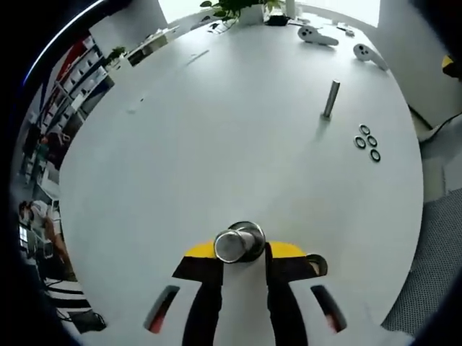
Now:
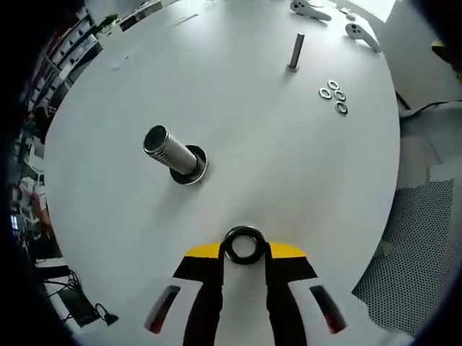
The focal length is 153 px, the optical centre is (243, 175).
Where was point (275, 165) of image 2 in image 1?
[325, 230]
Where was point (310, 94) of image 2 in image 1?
[345, 143]
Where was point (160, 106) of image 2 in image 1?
[194, 167]
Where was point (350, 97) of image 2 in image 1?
[378, 138]
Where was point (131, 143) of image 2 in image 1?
[166, 209]
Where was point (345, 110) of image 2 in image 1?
[378, 157]
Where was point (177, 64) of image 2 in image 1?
[203, 114]
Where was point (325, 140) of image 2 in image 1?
[364, 194]
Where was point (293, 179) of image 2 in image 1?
[340, 240]
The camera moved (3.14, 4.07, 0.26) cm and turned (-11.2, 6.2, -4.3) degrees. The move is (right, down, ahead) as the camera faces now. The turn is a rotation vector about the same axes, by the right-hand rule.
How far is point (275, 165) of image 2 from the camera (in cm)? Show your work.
In image 1: (325, 230)
Lens distortion: too large to triangulate
Depth by eye ~ 13.8 cm
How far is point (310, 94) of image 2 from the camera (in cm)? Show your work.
In image 1: (345, 143)
Lens distortion: too large to triangulate
Depth by eye ~ 15.6 cm
